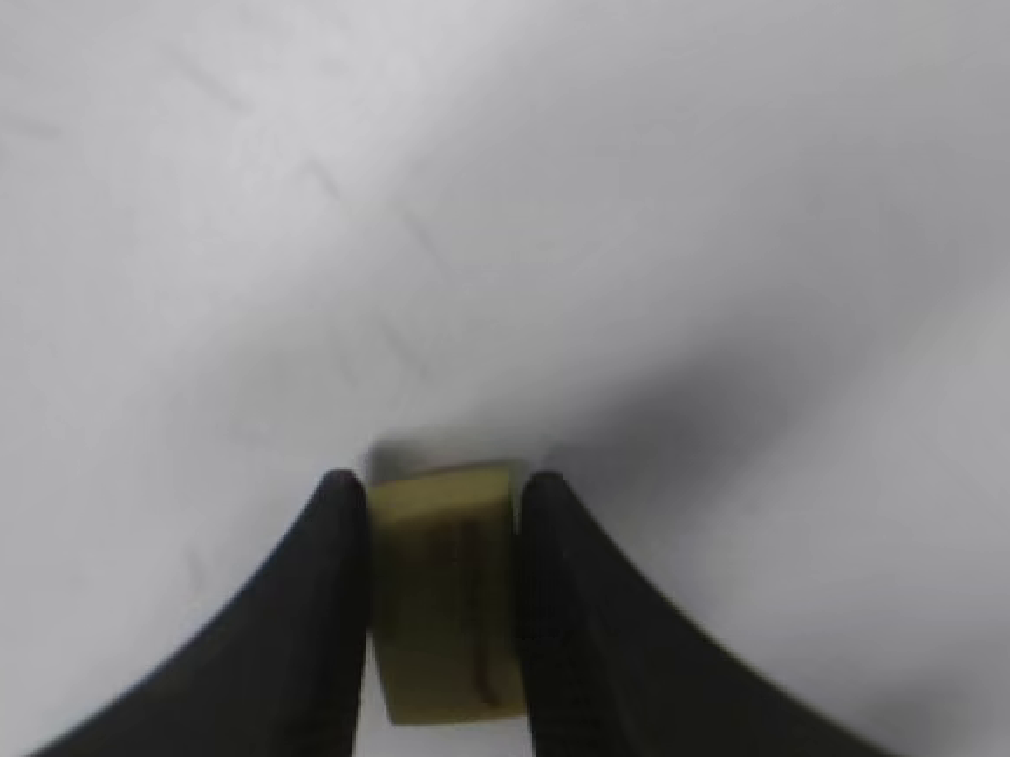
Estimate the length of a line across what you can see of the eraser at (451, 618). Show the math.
True size ≈ 3.6 cm
Edge pixels: (446, 470), (456, 723)
Apparent size = √((456 − 446)² + (723 − 470)²) = 253 px
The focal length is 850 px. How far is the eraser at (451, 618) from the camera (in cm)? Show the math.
Distance from the camera = focal length × true size / apparent size = 850 × 3.6 / 253 = 12.1 cm
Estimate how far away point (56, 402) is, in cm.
12.7
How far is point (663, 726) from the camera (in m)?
0.065
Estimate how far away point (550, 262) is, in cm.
11.8
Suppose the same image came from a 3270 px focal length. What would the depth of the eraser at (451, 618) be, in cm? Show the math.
Distance from the camera = focal length × true size / apparent size = 3270 × 3.6 / 253 = 46.5 cm
